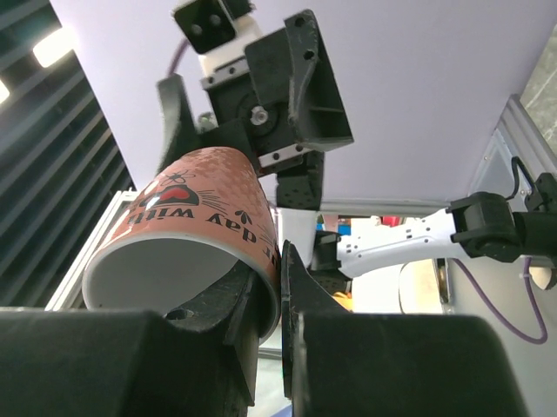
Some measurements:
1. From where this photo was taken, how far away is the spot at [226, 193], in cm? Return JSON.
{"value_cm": 12.4}
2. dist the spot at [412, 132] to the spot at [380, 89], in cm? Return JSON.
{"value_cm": 12.7}
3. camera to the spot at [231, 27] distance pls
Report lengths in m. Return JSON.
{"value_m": 0.277}
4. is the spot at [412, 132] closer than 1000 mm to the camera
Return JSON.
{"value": true}
